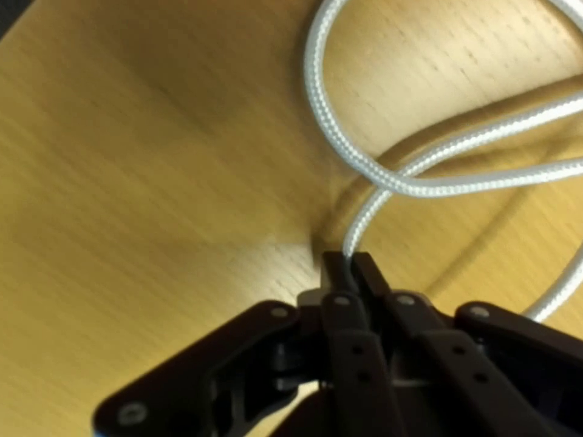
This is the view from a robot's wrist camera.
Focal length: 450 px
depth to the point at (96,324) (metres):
0.187
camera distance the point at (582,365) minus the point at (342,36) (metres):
-0.049
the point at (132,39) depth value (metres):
0.148
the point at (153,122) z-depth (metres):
0.158
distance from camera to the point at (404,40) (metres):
0.153
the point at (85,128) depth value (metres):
0.158
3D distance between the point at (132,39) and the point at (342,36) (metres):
0.071
